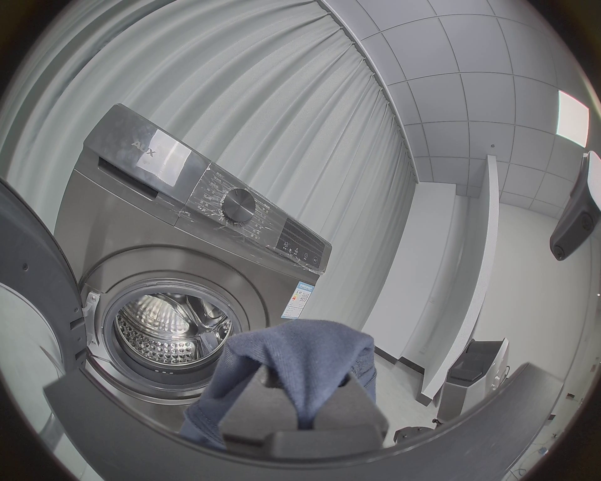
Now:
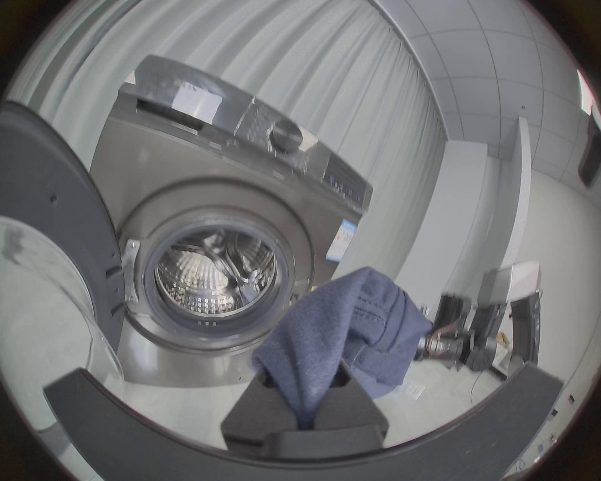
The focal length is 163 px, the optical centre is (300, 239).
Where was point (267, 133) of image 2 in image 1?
[219, 203]
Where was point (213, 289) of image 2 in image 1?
[174, 332]
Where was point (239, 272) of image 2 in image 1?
[200, 319]
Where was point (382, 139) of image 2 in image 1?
[352, 186]
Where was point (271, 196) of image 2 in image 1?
[223, 263]
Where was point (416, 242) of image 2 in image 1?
[387, 281]
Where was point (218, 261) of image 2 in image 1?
[178, 307]
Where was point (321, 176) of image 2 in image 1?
[274, 242]
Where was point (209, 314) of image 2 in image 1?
[167, 363]
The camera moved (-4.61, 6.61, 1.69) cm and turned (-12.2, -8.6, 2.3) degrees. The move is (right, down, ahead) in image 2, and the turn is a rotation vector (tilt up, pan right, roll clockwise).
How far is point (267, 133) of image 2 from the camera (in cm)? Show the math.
Match in image 1: (219, 203)
Lens distortion: too large to triangulate
Depth ≈ 23.8 cm
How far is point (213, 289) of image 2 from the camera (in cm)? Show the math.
Match in image 1: (174, 332)
Lens distortion: too large to triangulate
Depth ≈ 57.7 cm
